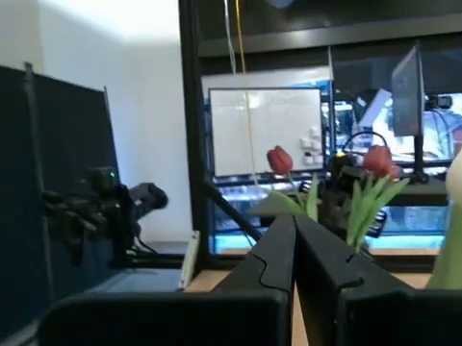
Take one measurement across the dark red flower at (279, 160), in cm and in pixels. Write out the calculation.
True span ≈ 4.7 cm
Endpoints: (273, 148), (286, 173)
Span in pixels = √((286 - 273)² + (173 - 148)²) = 28 px
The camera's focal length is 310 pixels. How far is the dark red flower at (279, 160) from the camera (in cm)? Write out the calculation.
Distance = focal length × true span / span in pixels = 310 × 4.7 / 28 = 52.0 cm
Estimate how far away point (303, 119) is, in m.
3.369
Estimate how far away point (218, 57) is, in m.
3.569
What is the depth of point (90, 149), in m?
2.574
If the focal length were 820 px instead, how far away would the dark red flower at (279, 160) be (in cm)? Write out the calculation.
Distance = focal length × true span / span in pixels = 820 × 4.7 / 28 = 137.6 cm
